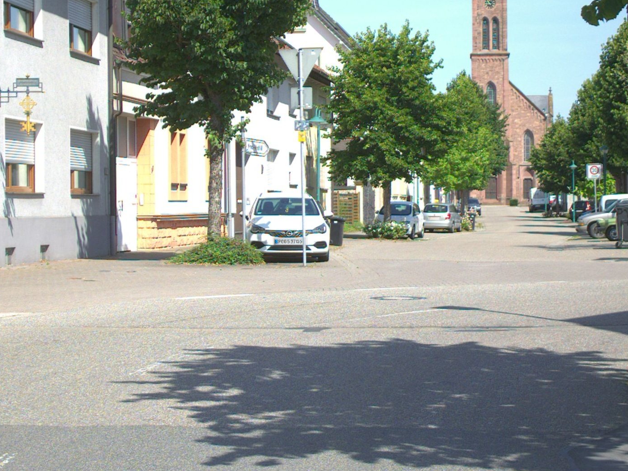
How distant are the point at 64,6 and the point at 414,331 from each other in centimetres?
1716

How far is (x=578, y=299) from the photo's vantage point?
836 inches

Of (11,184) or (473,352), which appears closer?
(473,352)

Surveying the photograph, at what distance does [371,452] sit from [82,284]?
15.5m

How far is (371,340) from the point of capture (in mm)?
15730

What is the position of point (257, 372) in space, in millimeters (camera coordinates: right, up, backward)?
(-474, -1140, -12967)

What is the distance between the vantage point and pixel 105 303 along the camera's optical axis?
798 inches

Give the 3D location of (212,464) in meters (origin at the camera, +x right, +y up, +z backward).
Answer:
(-0.58, -1.29, -8.80)

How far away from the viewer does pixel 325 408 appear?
1094 centimetres

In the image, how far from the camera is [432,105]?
61.6 m

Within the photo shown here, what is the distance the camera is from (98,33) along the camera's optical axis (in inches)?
1387

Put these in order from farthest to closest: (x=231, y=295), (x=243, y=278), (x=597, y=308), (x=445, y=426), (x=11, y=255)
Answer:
(x=11, y=255) → (x=243, y=278) → (x=231, y=295) → (x=597, y=308) → (x=445, y=426)

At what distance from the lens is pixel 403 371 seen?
1314 cm

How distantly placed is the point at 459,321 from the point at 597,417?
23.7 ft

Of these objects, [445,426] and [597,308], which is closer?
[445,426]

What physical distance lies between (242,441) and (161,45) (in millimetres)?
21615

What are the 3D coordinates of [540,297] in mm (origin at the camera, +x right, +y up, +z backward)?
(3112, -854, -21297)

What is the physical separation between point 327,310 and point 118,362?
5.97m

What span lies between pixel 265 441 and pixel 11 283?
1487 cm

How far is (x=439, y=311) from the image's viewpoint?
1930 cm

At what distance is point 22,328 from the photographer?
55.3 feet

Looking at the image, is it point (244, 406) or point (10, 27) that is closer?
point (244, 406)

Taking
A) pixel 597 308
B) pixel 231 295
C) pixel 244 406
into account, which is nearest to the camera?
pixel 244 406
